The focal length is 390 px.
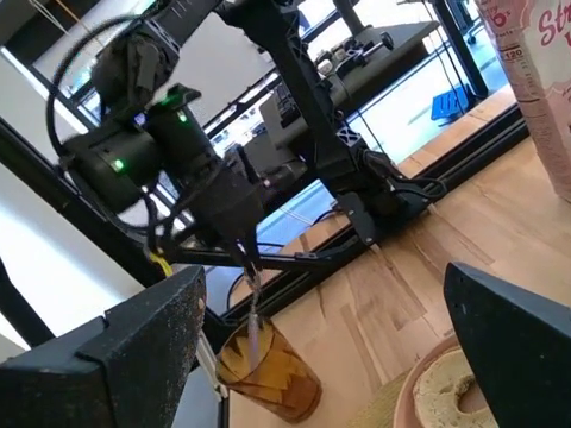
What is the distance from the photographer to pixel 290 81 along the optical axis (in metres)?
0.542

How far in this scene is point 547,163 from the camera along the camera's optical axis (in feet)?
1.410

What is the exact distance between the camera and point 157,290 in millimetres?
87

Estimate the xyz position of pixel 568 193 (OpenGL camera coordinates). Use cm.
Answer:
(32.8, 2.4, -44.0)

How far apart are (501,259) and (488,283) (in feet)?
1.403

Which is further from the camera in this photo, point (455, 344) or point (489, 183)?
point (489, 183)

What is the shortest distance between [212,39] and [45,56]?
155.8cm

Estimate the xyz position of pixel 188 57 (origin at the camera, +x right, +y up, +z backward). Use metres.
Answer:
(-0.749, 1.209, -2.973)

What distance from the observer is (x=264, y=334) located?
0.457m

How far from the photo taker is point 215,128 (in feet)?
10.455

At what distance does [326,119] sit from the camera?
55.3 cm

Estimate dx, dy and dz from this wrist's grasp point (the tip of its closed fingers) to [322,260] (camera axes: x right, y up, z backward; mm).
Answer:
(51, -59, -533)

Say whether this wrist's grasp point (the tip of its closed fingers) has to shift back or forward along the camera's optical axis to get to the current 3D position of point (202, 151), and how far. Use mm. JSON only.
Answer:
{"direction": "forward", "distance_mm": 279}

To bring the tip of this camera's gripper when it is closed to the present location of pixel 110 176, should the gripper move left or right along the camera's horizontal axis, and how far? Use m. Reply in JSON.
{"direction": "left", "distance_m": 0.158}

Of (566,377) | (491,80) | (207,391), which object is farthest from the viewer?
(491,80)

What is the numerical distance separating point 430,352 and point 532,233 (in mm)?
201

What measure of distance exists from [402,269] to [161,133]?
37.6 centimetres

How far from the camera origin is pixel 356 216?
68.4 cm

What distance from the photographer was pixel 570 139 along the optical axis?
38.6 cm

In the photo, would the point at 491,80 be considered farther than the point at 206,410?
Yes

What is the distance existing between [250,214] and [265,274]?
374mm

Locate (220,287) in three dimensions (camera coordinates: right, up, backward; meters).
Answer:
(-0.145, -0.164, -0.861)

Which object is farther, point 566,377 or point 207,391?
point 207,391

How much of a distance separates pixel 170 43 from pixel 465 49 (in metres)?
2.528

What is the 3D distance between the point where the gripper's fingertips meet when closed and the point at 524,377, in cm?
5.1

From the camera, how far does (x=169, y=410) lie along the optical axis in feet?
0.272

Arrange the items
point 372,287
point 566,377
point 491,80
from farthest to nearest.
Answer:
point 491,80 > point 372,287 > point 566,377
